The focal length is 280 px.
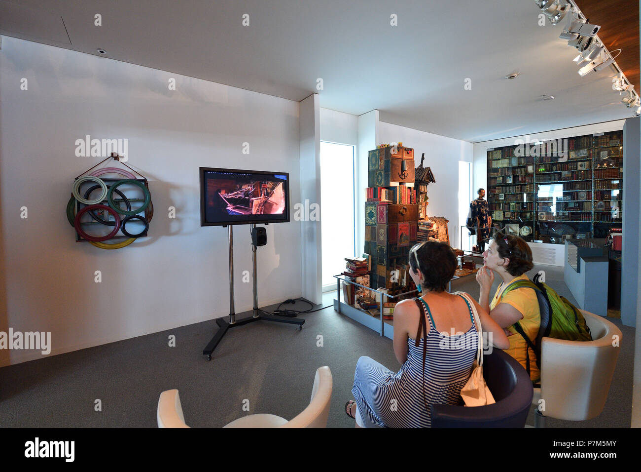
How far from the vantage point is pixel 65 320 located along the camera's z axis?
9.90 ft

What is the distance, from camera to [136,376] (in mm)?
2598

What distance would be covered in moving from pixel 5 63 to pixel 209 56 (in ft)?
6.18

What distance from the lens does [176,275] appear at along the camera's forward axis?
364 centimetres

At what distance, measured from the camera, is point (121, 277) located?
329 cm

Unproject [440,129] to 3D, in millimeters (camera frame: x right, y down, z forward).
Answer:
(2821, -2518, 6703)

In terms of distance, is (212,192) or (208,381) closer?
(208,381)

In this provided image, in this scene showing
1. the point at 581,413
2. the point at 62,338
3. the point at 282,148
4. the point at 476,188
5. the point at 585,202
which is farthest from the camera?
the point at 476,188

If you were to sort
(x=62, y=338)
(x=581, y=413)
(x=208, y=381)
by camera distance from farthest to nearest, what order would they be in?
(x=62, y=338) > (x=208, y=381) > (x=581, y=413)

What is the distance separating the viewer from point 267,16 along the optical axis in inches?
102

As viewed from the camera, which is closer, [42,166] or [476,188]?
[42,166]

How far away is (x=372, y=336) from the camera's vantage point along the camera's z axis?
3377 mm

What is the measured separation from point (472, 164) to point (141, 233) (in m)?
8.69

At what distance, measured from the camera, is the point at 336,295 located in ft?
16.5

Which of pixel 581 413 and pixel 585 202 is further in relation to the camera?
pixel 585 202

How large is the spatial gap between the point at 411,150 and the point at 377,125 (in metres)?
1.04

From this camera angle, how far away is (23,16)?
97.5 inches

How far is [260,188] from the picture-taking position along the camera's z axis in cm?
352

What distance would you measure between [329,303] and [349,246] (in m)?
1.41

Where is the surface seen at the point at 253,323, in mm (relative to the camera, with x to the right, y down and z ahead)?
(-895, 1172, 3805)

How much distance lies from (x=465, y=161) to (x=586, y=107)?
2948 mm

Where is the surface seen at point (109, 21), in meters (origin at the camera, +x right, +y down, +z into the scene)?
(-1.92, -1.95, 2.59)

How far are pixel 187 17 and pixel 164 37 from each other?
18.0 inches
